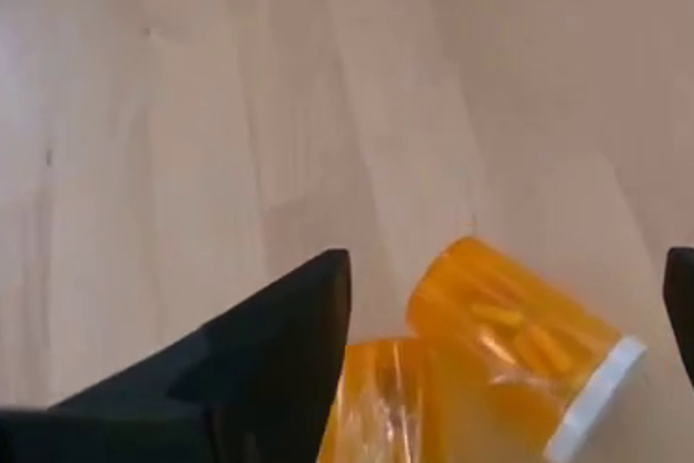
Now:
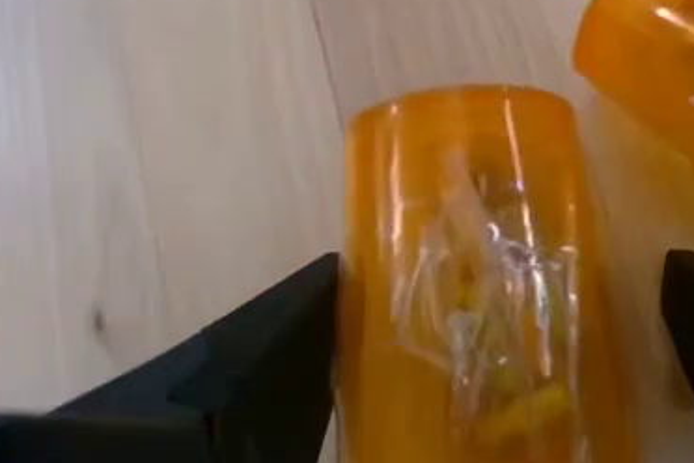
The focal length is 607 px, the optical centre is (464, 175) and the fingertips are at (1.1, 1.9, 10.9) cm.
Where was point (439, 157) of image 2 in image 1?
[361, 372]
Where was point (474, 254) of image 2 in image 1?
[372, 421]
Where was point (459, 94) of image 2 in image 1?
[374, 342]
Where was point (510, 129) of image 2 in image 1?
[396, 358]
